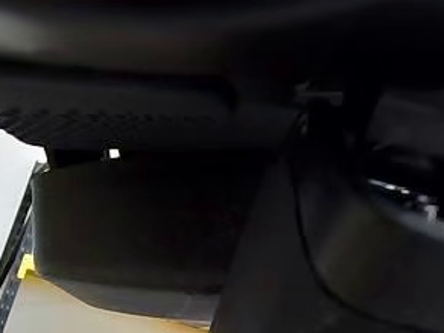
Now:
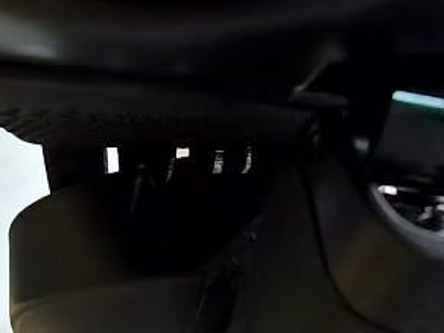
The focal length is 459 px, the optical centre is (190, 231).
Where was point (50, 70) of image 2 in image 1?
on the gripper
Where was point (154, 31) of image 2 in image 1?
on the gripper
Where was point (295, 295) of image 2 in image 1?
on the gripper
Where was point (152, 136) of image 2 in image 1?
on the gripper
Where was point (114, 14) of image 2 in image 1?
on the gripper
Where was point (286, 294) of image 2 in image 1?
on the gripper
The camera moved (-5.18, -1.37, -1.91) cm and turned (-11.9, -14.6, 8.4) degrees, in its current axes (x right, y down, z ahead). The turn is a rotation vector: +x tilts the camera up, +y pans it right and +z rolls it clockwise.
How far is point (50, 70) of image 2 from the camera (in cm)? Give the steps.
Same point in image 1: it moves with the camera, so can't triangulate
Depth by eye ≈ 6.2 cm
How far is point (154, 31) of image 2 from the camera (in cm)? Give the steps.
Same point in image 1: it moves with the camera, so can't triangulate
Depth by eye ≈ 5.8 cm
